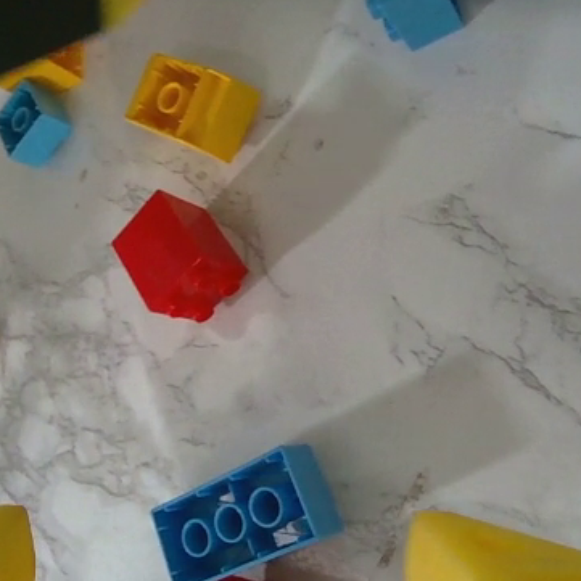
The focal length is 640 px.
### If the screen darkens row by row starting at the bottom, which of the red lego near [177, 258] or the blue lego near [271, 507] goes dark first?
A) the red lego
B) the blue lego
B)

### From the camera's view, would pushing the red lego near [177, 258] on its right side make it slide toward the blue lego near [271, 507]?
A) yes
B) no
B)

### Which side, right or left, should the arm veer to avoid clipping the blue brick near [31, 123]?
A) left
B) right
B)

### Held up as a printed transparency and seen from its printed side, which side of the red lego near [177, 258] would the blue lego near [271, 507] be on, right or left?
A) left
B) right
B)

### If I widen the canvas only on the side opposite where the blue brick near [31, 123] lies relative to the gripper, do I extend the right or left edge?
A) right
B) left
A)

